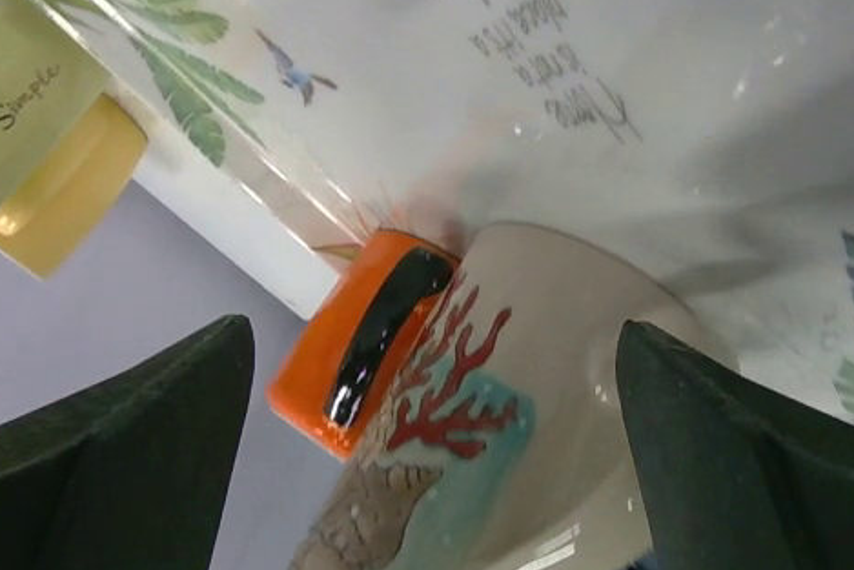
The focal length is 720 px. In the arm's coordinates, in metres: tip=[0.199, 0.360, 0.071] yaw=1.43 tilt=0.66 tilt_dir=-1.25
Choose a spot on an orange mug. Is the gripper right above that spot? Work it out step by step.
Orange mug: pixel (330, 388)
Going straight down, the gripper lands at: (571, 142)
Error right in the image ~ -0.038 m
Error up in the image ~ -0.109 m
Image right, in the arm's axes = (cos(yaw), sin(yaw)) = (cos(1.43), sin(1.43)) = (0.140, 0.990)
Image up, in the arm's axes = (-sin(yaw), cos(yaw)) = (-0.990, 0.140)
Move = error right * image right + error up * image up = -0.038 * (0.140, 0.990) + (-0.109) * (-0.990, 0.140) = (0.103, -0.053) m
New position = tip + move = (0.199, 0.360) + (0.103, -0.053) = (0.302, 0.307) m
Distance to move = sqrt(0.103**2 + (-0.053)**2) = 0.116 m
Lined up (within 0.02 m)? 0.116 >= 0.02, so no
